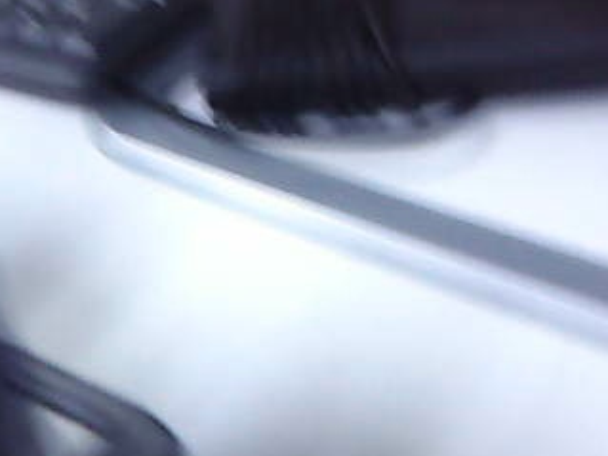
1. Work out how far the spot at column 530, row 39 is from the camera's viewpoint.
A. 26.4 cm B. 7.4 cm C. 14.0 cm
A
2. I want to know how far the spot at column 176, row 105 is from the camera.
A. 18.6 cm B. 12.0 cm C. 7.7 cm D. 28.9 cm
D
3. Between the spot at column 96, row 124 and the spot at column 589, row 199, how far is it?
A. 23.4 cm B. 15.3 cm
B
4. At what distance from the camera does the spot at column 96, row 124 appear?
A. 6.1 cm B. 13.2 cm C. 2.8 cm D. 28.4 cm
D
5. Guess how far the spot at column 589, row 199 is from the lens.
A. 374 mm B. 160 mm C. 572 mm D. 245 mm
D
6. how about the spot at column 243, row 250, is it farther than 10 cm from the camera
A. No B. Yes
B
